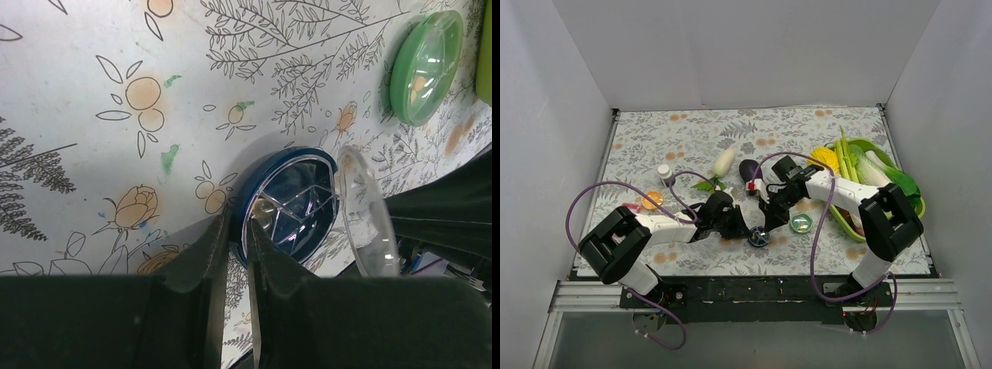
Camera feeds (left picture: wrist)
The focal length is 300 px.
In this picture, the round green-topped tin seen at (x=426, y=65) is left of the gripper or right? Use a full sentence. -> Horizontally, the round green-topped tin seen at (x=426, y=65) is offset from the gripper to the right.
If the gripper moves 20 cm in the direction it points, is it still short of the round green-topped tin seen at (x=426, y=65), or not? -> No.
